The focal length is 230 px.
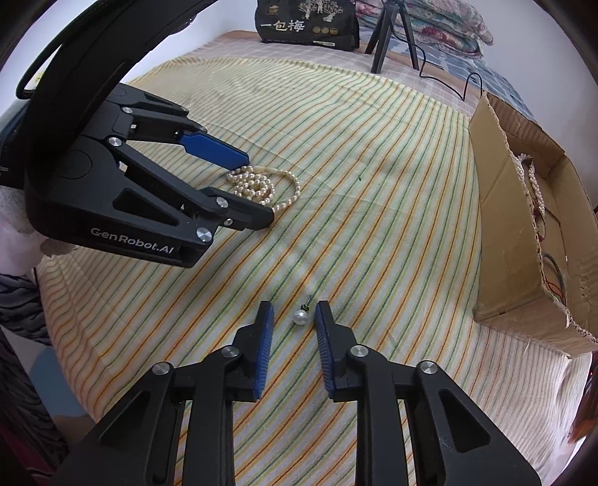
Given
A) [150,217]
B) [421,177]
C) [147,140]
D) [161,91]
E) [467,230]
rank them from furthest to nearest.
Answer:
1. [161,91]
2. [421,177]
3. [467,230]
4. [147,140]
5. [150,217]

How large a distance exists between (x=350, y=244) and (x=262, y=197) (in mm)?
67

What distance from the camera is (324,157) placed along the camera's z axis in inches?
6.77

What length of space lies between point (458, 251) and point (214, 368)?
0.16m

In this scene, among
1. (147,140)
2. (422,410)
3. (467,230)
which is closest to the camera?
(422,410)

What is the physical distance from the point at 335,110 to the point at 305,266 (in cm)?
17.4

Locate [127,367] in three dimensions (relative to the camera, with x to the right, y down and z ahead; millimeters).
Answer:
(-108, 77, 104)

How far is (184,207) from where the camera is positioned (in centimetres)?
9.4

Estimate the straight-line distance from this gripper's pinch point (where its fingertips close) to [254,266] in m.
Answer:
0.04

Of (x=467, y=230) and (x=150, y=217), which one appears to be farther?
(x=467, y=230)

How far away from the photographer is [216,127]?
0.654ft

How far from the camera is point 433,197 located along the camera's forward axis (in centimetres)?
15.2

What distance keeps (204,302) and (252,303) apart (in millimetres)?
29

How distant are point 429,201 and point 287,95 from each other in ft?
0.64

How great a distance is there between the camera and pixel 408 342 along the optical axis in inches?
4.31

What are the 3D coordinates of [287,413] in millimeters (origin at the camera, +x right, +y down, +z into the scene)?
(-3, 85, 97)

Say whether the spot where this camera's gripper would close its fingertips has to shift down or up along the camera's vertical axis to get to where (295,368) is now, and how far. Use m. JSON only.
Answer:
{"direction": "down", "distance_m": 0.026}

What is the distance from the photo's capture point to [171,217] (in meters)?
0.08

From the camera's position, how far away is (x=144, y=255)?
0.243ft

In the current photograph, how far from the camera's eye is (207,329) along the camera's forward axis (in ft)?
0.39

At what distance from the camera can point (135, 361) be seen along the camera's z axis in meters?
0.11

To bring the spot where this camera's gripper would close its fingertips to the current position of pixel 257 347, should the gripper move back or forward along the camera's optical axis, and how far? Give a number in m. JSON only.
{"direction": "back", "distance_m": 0.050}

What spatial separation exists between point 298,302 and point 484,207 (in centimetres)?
16.6

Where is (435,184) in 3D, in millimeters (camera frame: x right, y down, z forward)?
(116, -53, 157)

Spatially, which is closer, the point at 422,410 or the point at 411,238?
the point at 422,410

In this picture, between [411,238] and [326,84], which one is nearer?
[411,238]

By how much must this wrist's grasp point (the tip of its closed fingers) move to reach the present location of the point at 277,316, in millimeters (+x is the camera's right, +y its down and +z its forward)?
(-10, 0, -8)
